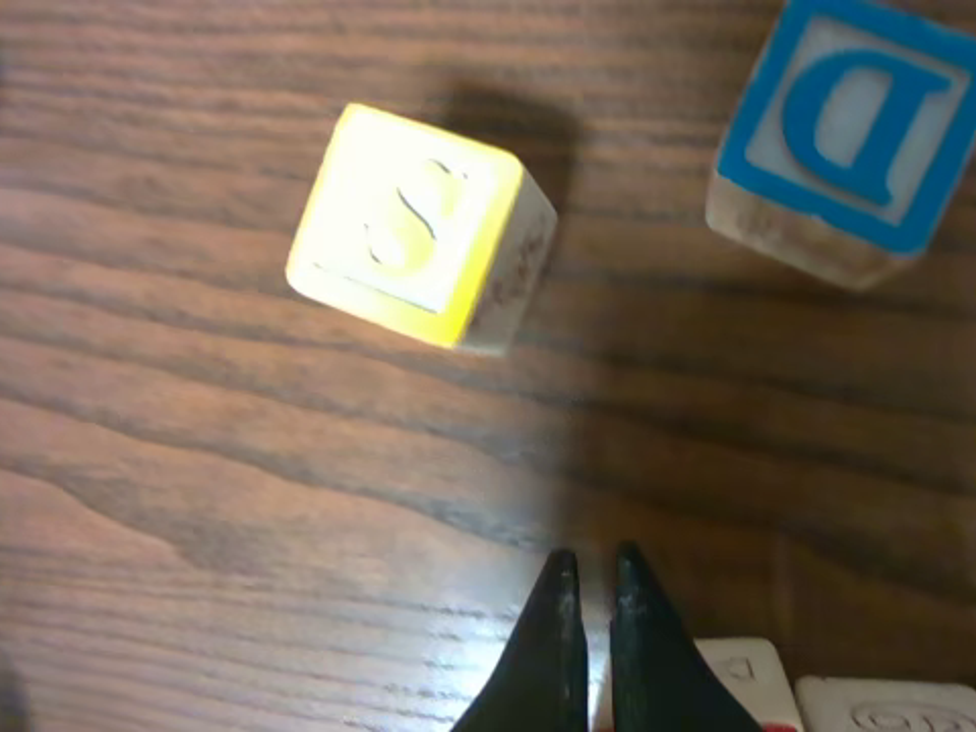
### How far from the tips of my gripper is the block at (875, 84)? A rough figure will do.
8 cm

